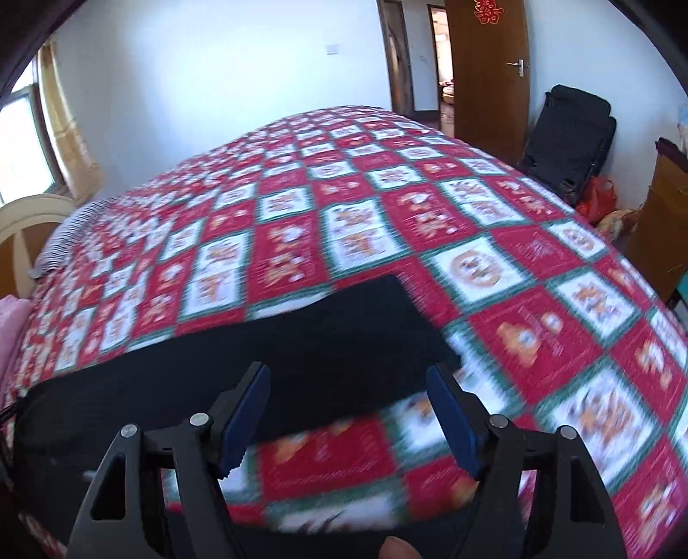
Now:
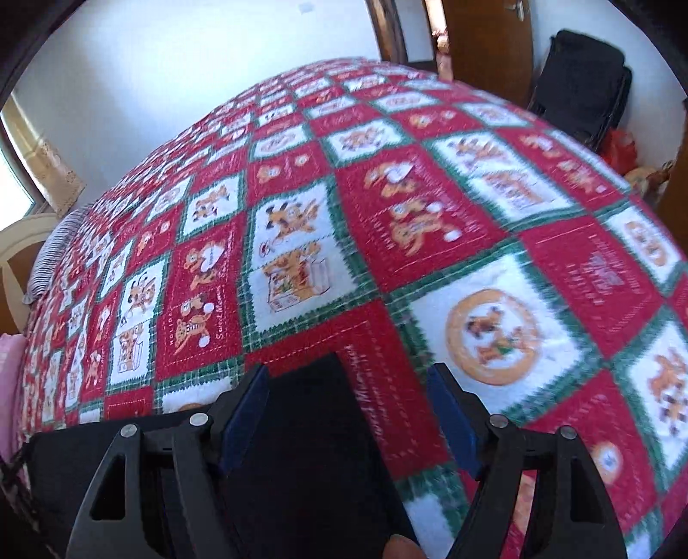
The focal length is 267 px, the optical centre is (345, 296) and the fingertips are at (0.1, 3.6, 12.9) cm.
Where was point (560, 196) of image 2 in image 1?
[517, 214]
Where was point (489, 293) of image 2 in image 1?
[472, 252]
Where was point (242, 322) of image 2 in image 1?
[328, 266]
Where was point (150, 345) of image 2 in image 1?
[239, 283]
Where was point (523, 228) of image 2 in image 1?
[491, 227]
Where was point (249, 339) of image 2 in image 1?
[334, 274]
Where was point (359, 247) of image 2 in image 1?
[401, 232]
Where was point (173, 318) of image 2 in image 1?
[263, 266]
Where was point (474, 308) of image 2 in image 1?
[465, 258]
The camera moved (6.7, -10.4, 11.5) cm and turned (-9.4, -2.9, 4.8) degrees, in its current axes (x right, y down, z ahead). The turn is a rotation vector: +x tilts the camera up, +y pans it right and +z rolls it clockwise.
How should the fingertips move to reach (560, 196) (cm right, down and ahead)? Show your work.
Same point in image 1: (517, 214)
Lens distortion: too large to triangulate
Depth ≈ 17.5 cm
Right of the camera ≈ 20.3 cm
Down from the camera ≈ -9.3 cm
From the fingertips = (right, down, depth) − fingertips = (20.3, -9.3, 17.5) − (0.1, 3.6, 12.9) = (20.2, -12.9, 4.6) cm
Between the fingers? no
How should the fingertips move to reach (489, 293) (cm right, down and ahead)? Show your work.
Same point in image 1: (472, 252)
Lens distortion: too large to triangulate
Depth ≈ 14.8 cm
Right of the camera ≈ 9.0 cm
Down from the camera ≈ -0.2 cm
From the fingertips = (right, down, depth) − fingertips = (9.0, -0.2, 14.8) − (0.1, 3.6, 12.9) = (8.9, -3.8, 1.9) cm
Between the fingers? no
